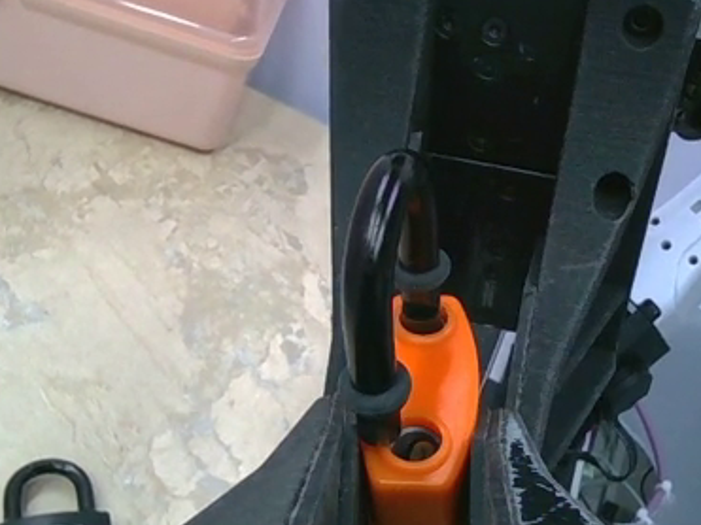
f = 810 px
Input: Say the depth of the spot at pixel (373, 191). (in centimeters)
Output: 12 cm
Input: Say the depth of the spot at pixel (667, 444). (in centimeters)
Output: 61 cm
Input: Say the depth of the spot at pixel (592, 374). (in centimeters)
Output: 19 cm
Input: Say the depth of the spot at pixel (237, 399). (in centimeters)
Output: 53 cm
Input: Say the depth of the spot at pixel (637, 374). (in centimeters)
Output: 46 cm
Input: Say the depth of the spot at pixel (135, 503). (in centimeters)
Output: 46 cm
